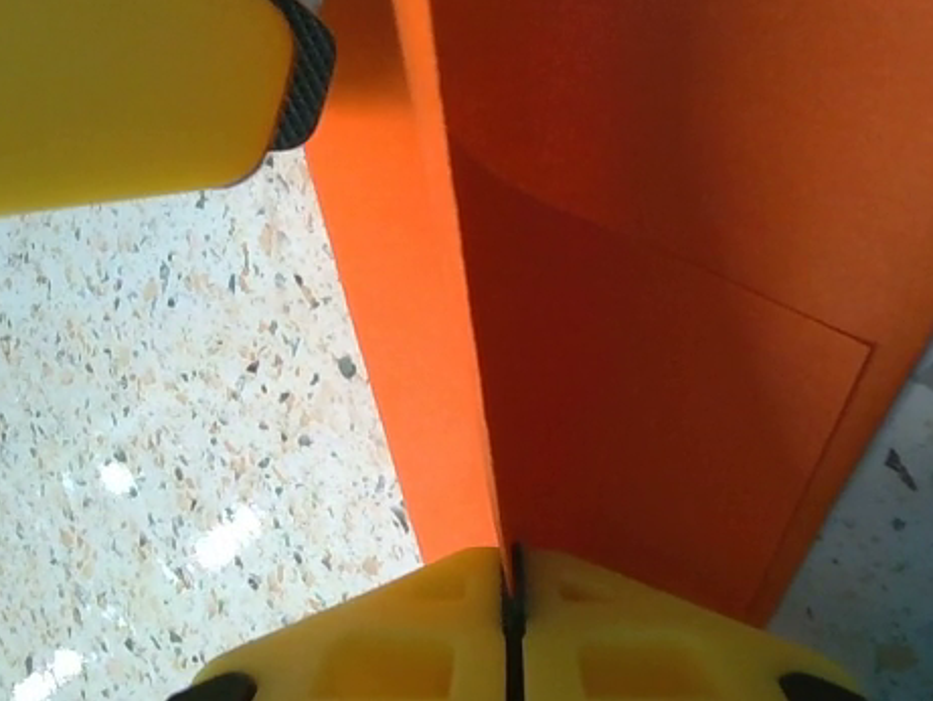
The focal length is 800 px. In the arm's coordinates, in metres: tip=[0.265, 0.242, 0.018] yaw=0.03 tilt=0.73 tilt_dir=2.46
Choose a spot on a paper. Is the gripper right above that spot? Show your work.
Paper: at (703, 106)
Where the gripper would land: (561, 563)
Error right in the picture: about 0.021 m
Error up in the picture: about 0.055 m
Picture right, in the arm's axes = (cos(yaw), sin(yaw)) = (cos(0.03), sin(0.03)) = (1.000, 0.030)
Picture up, in the arm's axes = (-sin(yaw), cos(yaw)) = (-0.030, 1.000)
Move = error right * picture right + error up * picture up = 0.021 * (1.000, 0.030) + 0.055 * (-0.030, 1.000) = (0.019, 0.056) m
New position = tip + move = (0.265, 0.242) + (0.019, 0.056) = (0.284, 0.298) m
Distance to move = sqrt(0.019^2 + 0.056^2) = 0.059 m
Lined up (within 0.02 m)? 0.059 >= 0.02, so no
